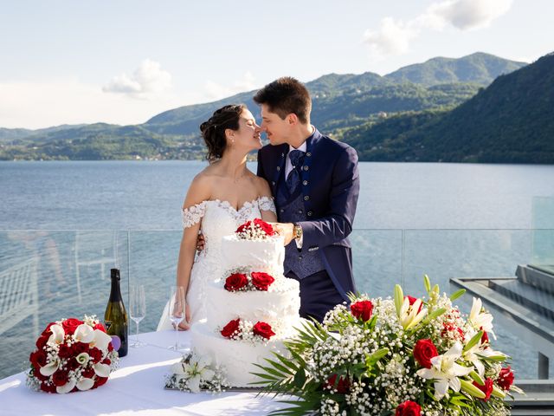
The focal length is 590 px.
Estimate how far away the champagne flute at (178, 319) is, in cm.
210.0
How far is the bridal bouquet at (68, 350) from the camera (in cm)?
182.2
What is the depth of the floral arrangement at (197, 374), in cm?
183.8
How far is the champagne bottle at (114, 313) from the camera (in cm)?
221.5
